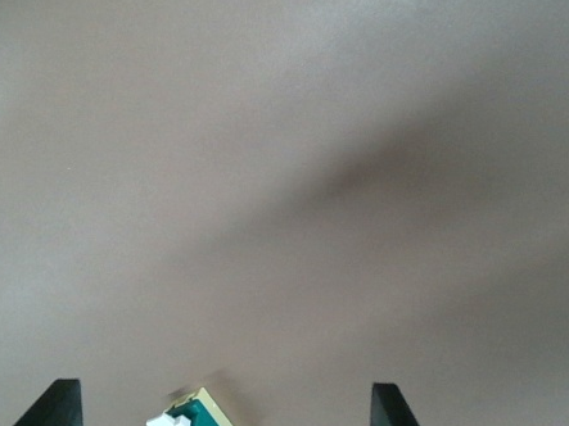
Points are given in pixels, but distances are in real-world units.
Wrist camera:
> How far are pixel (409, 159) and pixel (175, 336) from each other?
25.4 centimetres.
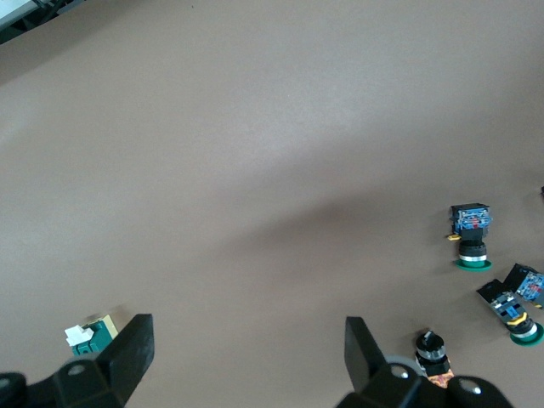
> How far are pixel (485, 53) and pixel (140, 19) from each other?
41.8 centimetres.
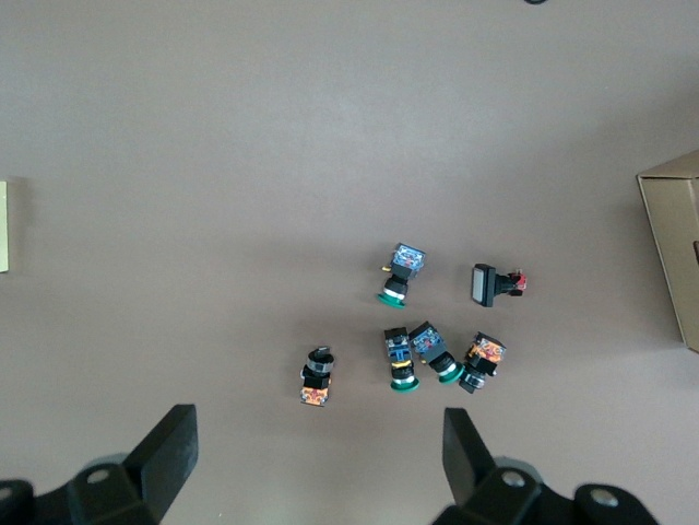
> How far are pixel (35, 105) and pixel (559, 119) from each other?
65.6 centimetres.
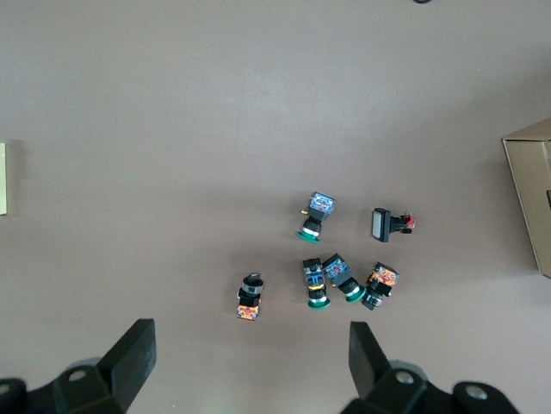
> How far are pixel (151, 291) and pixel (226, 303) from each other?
13.6 centimetres.
